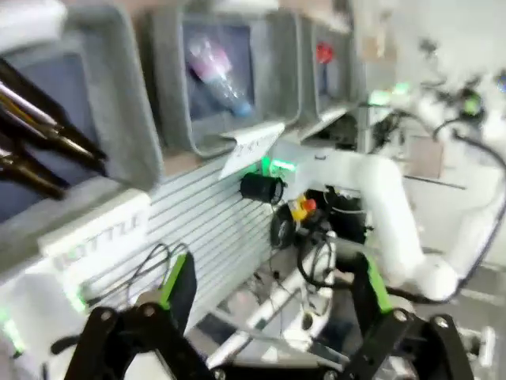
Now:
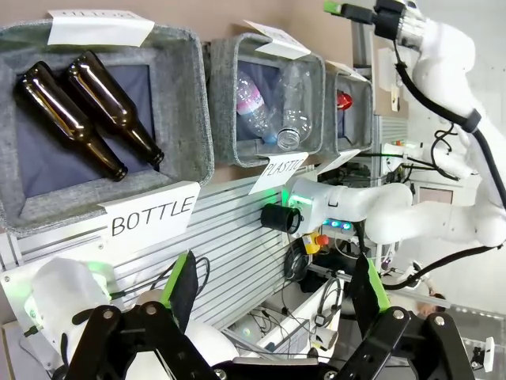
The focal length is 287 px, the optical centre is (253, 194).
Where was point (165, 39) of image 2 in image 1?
[89, 20]
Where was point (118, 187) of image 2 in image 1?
[64, 205]
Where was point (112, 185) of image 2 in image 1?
[56, 205]
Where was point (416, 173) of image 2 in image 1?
[405, 121]
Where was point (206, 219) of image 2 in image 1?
[180, 202]
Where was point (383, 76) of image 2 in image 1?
[367, 20]
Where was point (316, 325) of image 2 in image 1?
[308, 293]
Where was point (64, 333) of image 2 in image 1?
[43, 363]
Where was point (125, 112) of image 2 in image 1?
[54, 122]
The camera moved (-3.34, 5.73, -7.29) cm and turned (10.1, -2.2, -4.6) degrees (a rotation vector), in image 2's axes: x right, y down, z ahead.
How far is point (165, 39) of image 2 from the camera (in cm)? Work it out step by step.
Same point in image 1: (89, 20)
Lens distortion: too large to triangulate
Depth ≈ 34.8 cm
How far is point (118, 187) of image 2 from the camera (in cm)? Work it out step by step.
Same point in image 1: (64, 205)
Lens distortion: too large to triangulate
Depth ≈ 37.1 cm
